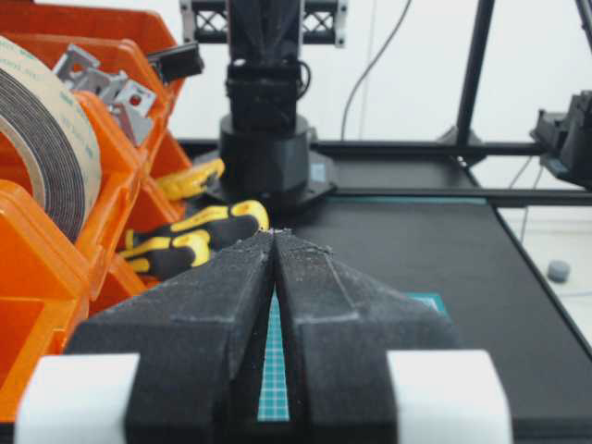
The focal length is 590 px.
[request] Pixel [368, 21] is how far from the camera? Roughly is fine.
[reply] About 159 centimetres.
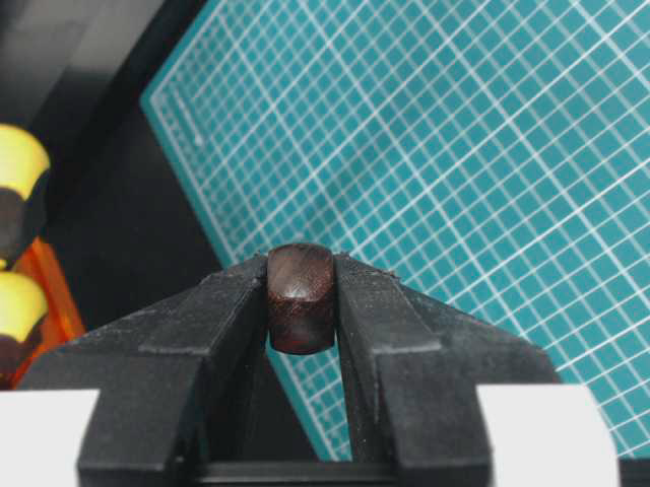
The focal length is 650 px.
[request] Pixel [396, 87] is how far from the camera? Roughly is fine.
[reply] About 31 centimetres.
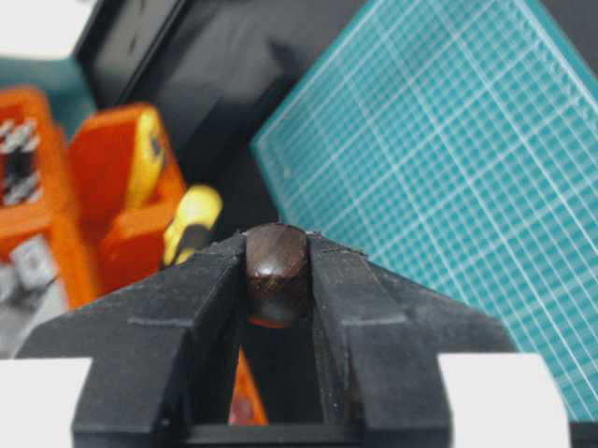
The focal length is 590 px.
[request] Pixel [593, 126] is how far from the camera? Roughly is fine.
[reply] About 37 centimetres.
